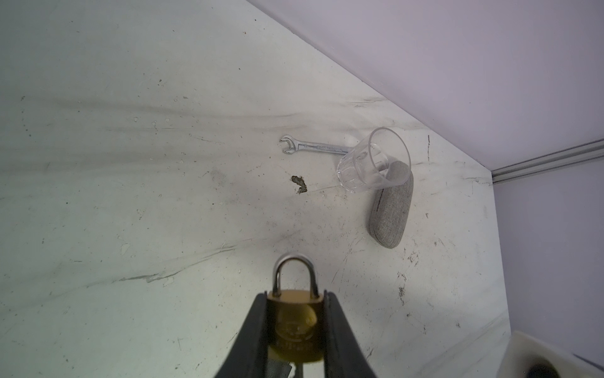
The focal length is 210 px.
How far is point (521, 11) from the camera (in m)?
0.33
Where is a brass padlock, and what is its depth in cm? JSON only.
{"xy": [296, 343], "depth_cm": 6.8}
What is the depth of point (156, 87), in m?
0.28
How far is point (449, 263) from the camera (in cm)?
44.3
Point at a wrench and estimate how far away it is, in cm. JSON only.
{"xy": [296, 145], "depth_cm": 34.5}
